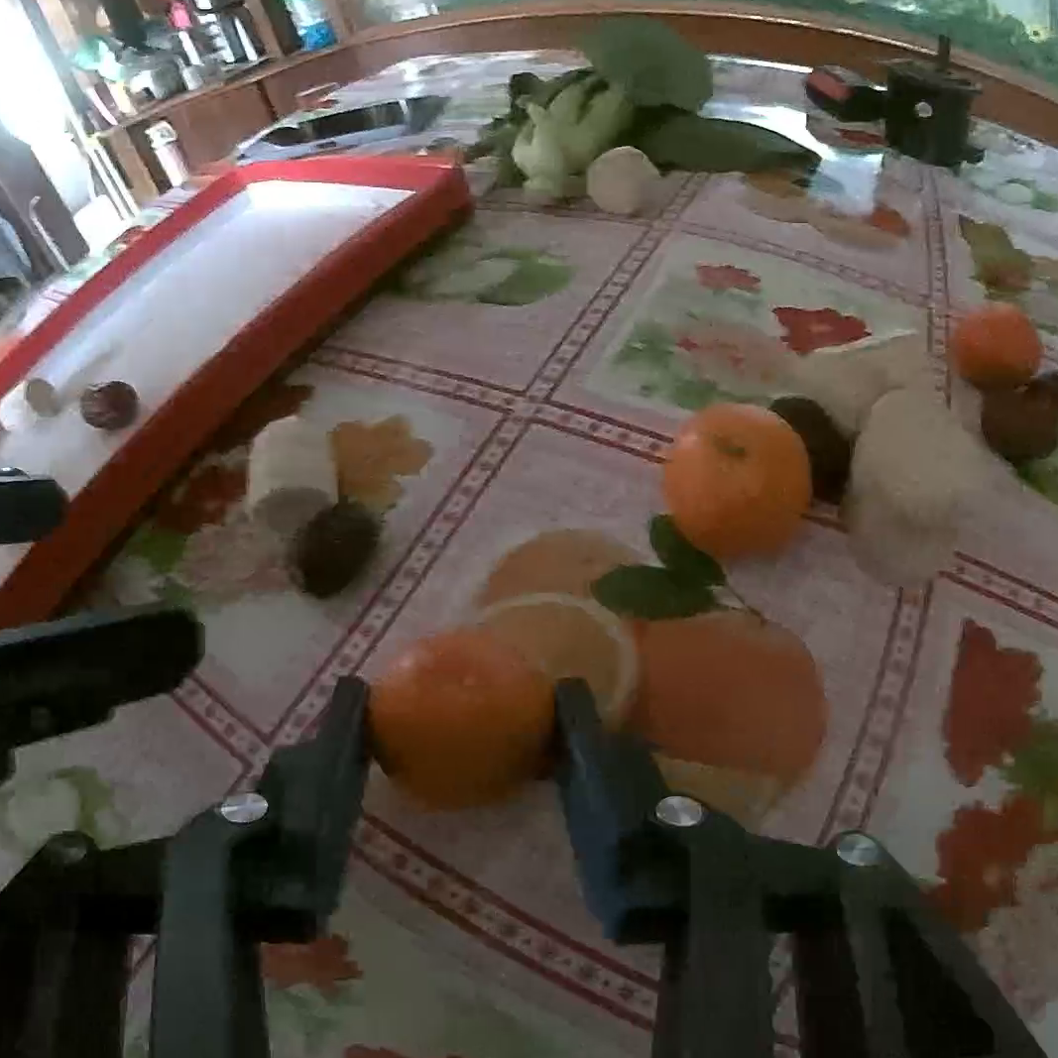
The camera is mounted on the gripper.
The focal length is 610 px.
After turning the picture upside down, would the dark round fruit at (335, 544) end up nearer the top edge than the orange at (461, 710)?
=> No
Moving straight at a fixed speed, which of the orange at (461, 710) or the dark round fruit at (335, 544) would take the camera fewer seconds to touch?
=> The orange
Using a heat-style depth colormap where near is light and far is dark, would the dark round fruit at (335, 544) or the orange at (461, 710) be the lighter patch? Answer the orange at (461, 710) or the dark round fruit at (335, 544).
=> The orange
